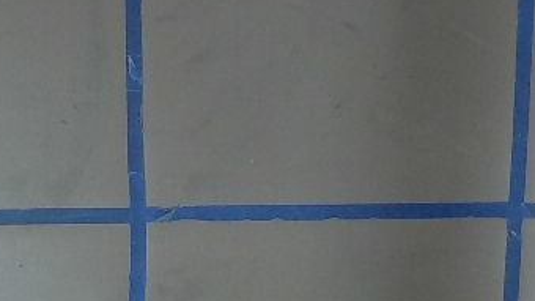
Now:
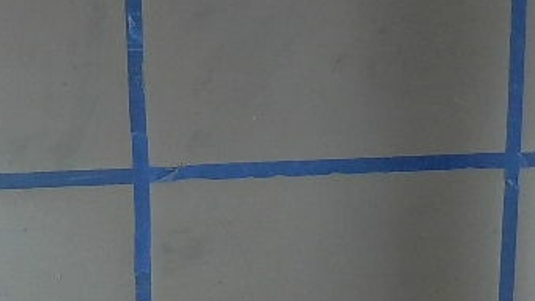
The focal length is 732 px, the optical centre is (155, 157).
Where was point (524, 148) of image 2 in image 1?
[528, 199]
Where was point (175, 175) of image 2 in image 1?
[171, 216]
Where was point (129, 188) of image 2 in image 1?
[126, 227]
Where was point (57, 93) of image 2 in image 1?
[57, 132]
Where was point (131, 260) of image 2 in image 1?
[126, 299]
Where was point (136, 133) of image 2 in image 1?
[134, 173]
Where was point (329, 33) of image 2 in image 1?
[329, 79]
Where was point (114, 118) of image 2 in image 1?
[112, 158]
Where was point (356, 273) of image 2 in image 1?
out of view
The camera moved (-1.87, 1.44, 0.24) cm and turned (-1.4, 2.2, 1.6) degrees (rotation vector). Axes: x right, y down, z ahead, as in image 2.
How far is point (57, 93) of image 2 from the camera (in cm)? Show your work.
In image 1: (57, 132)
Lens distortion: small
Without the rotation = (57, 132) rotated by (1.4, -2.2, -1.6) degrees = (27, 117)
Shift in x = 27 - 57 = -30 px
Pixels from centre = 27 - 155 = -128 px
Depth = (focal length × move right - pixels from centre × move ahead) / shift = (732 × (-1.87) - (-128) × 0.24) / (-30) = (-1368.84 - (-30.72)) / (-30) = -1338.12 / (-30) = 44.6 cm
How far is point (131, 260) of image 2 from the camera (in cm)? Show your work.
In image 1: (126, 299)
Lens distortion: small
Without the rotation = (126, 299) rotated by (1.4, -2.2, -1.6) degrees = (102, 282)
Shift in x = 102 - 131 = -29 px
Pixels from centre = 102 - 155 = -53 px
Depth = (focal length × move right - pixels from centre × move ahead) / shift = (732 × (-1.87) - (-53) × 0.24) / (-29) = (-1368.84 - (-12.72)) / (-29) = -1356.12 / (-29) = 46.8 cm
